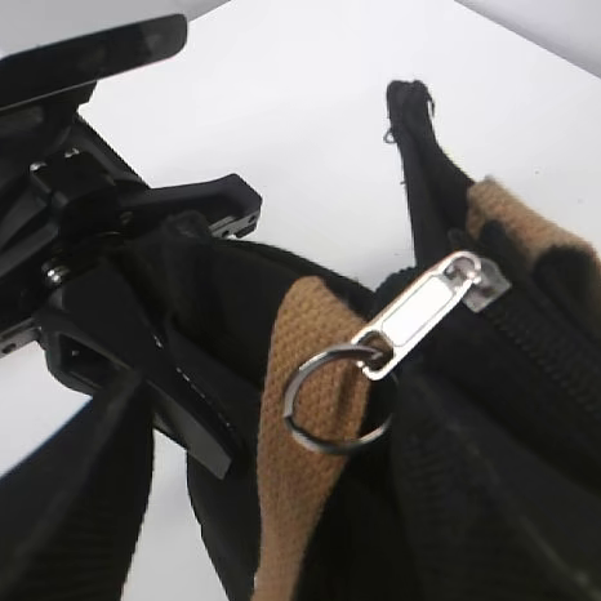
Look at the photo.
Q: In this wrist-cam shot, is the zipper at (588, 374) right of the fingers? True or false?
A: True.
